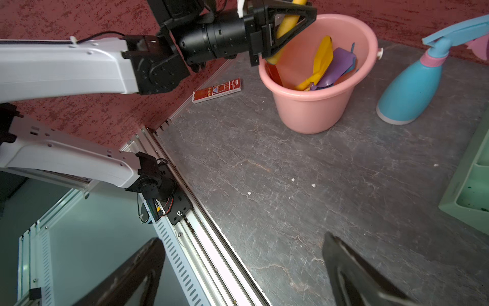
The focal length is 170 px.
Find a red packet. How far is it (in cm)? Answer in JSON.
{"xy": [214, 91], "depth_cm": 63.0}
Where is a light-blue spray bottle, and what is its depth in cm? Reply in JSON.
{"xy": [408, 94], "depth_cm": 34.4}
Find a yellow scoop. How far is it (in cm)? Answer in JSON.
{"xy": [323, 58], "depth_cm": 37.3}
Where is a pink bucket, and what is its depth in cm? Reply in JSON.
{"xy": [309, 111], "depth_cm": 34.9}
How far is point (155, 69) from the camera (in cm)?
24.3
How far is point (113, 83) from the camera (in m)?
0.236
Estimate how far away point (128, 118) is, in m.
0.639
